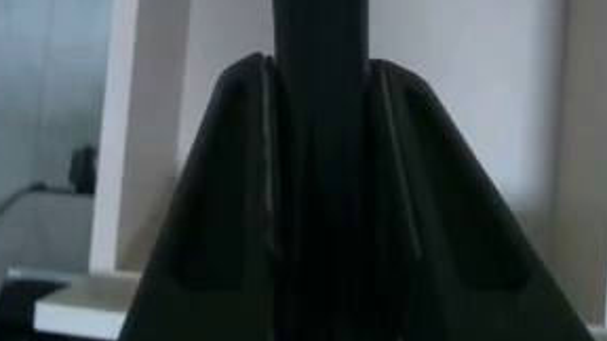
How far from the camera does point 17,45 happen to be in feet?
3.319

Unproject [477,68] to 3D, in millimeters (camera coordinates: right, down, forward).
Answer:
(145, -87, 579)

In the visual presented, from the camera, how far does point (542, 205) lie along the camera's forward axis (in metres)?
0.577

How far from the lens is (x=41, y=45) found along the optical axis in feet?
3.306

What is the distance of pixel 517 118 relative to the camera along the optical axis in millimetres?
578

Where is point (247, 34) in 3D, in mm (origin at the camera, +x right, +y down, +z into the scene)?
(-50, -122, 604)

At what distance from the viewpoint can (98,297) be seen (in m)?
0.453

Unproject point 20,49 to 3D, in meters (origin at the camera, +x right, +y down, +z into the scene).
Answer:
(-0.432, -0.184, 1.012)

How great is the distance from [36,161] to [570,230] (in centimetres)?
78.5

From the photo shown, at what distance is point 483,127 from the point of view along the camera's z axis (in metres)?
0.580

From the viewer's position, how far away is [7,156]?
3.368 ft

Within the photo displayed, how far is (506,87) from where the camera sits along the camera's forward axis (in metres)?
0.577

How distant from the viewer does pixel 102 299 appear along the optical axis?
450 mm
